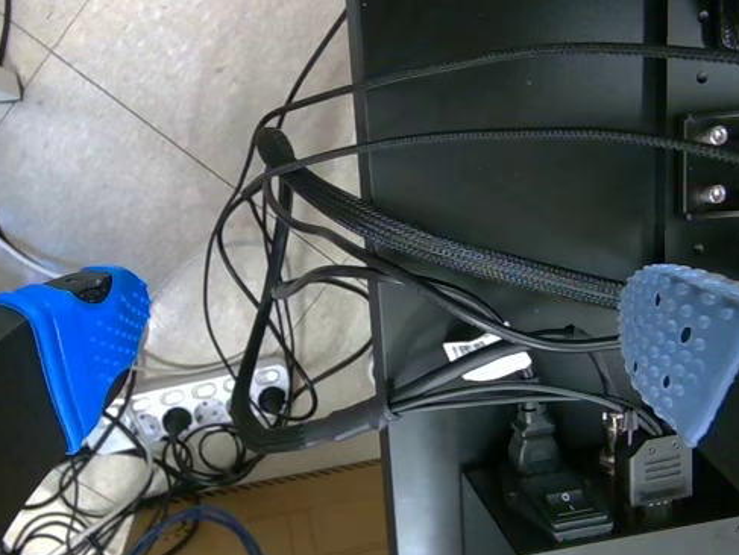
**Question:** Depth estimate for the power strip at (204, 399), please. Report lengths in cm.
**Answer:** 82.1

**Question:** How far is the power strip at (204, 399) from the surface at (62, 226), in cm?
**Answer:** 31.4

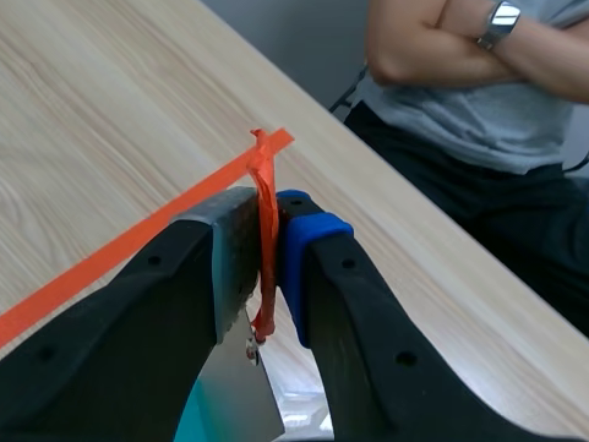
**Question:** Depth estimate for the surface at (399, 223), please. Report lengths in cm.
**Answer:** 49.6

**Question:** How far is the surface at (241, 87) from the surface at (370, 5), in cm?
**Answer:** 27.6

